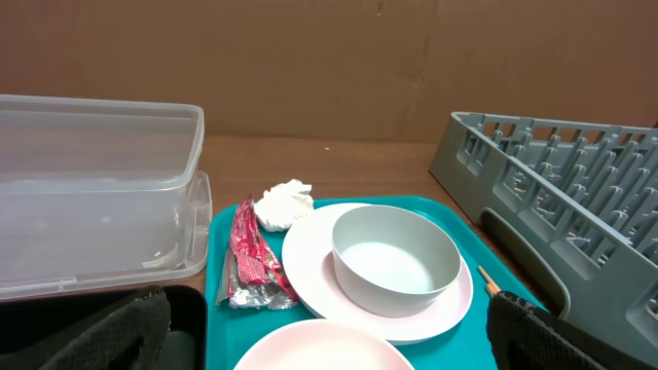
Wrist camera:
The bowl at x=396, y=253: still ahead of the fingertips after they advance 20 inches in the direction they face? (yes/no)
No
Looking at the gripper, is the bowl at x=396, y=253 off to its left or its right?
Right
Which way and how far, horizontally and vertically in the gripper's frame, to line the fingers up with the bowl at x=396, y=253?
Right 2.8 inches and down 6.0 inches
